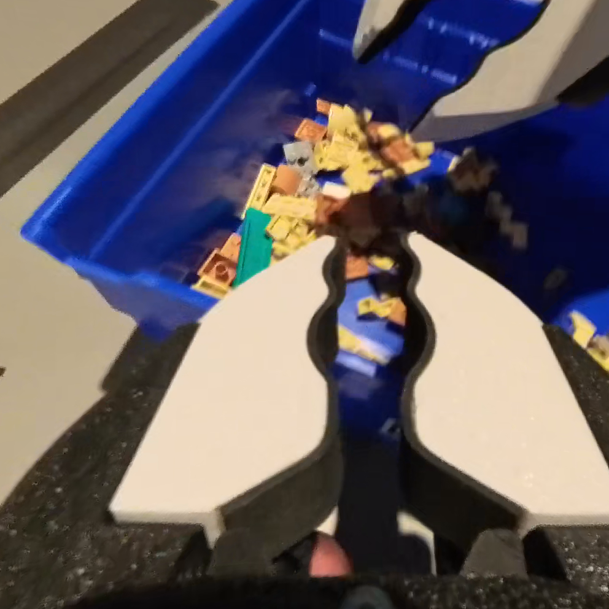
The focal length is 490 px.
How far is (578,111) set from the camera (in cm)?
25.0

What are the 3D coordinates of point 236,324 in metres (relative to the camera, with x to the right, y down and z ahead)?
(-0.012, 0.003, 0.097)

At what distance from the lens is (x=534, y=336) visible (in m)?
0.086

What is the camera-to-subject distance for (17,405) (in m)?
0.233

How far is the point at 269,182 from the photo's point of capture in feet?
0.908

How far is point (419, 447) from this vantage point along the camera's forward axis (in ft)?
0.229

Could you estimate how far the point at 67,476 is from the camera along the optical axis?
7.3 centimetres

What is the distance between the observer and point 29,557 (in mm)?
64

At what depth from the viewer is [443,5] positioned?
9.37 inches

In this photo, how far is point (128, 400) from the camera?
0.273ft
